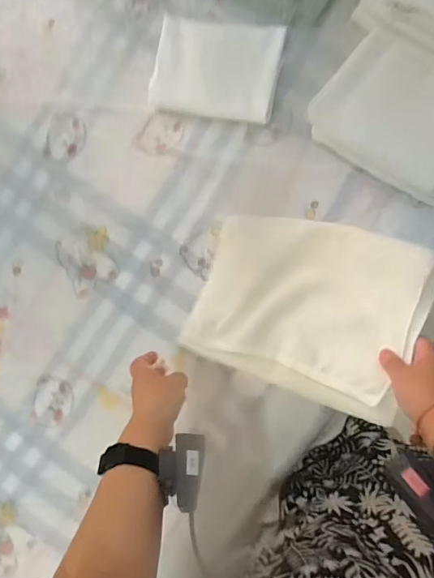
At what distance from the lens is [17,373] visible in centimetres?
80.2

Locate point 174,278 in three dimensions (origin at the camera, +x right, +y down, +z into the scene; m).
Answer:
(-0.070, -0.017, 0.770)

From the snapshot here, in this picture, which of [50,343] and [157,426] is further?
[50,343]

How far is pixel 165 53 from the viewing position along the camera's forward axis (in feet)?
2.566

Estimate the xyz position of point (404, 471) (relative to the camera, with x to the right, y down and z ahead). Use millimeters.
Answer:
(179, 174, 417)

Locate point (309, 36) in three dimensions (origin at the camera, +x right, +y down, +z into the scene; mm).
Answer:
(149, -402, 749)

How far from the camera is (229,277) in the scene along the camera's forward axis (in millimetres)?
695

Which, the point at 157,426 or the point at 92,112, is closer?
the point at 157,426

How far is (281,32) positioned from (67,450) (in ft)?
2.530

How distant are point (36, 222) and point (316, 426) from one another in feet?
1.978

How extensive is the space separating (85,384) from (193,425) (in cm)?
20.0

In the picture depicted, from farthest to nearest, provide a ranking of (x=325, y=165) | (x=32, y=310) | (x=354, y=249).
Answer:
(x=32, y=310), (x=325, y=165), (x=354, y=249)

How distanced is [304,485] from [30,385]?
502 millimetres

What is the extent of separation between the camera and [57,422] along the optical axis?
0.782 m

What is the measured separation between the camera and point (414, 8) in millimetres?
679

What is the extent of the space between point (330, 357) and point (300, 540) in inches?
9.06

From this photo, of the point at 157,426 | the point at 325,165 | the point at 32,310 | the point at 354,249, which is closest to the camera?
the point at 157,426

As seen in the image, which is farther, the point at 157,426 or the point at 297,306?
the point at 297,306

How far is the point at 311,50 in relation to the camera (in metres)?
0.748

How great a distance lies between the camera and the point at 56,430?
30.79 inches

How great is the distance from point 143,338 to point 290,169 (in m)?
0.370

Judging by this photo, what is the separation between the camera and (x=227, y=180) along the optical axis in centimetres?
76.9

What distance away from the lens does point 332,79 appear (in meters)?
0.704
